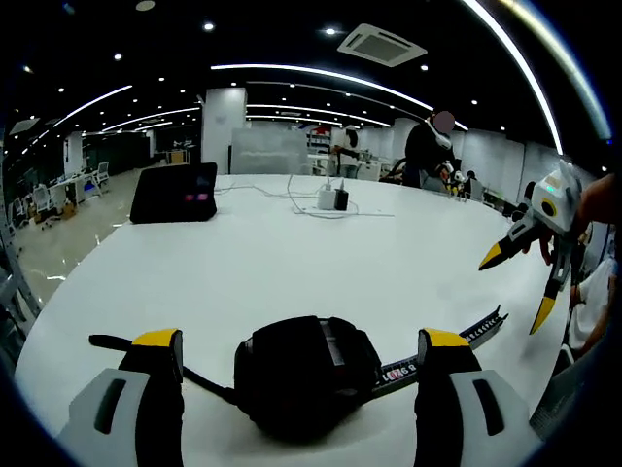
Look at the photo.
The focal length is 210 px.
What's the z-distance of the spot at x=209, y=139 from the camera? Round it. Approximately 166 inches.
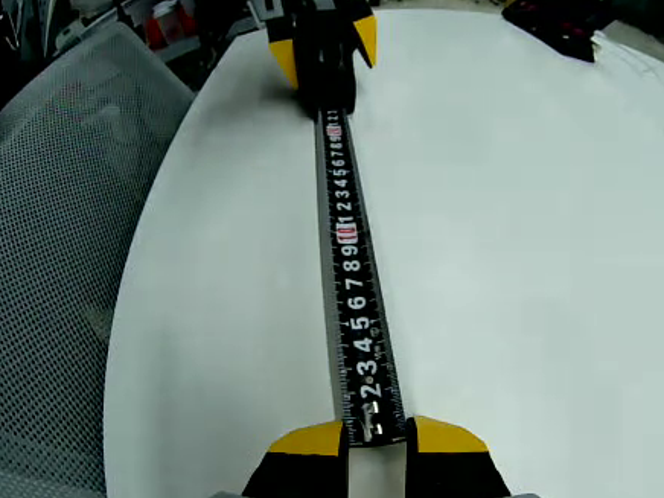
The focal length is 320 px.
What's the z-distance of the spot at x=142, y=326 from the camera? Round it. Approximately 7 inches.
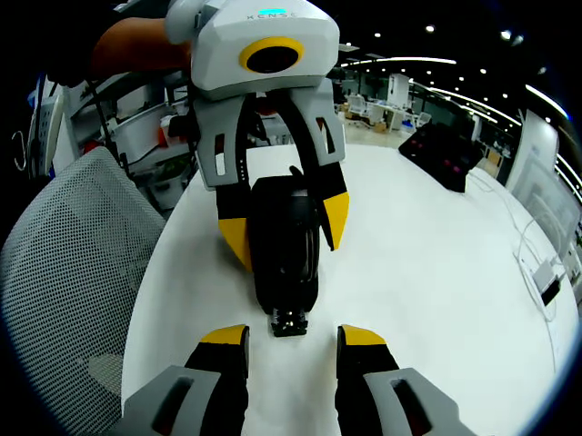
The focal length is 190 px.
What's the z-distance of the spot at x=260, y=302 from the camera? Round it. Approximately 5 inches.
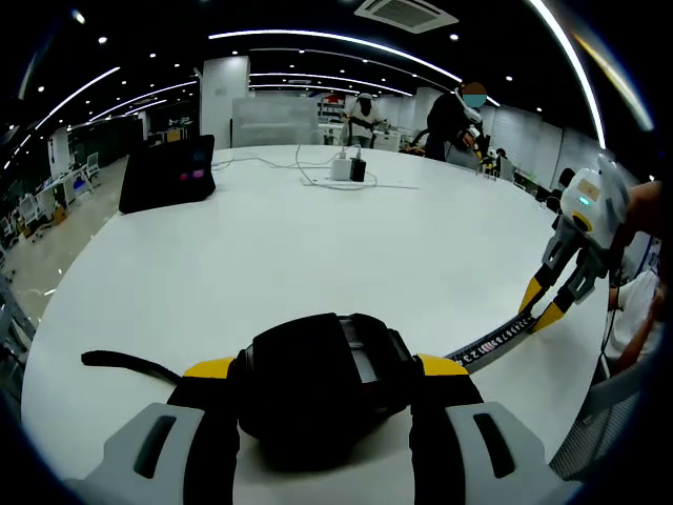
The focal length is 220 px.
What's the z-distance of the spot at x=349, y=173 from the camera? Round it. Approximately 20 inches.
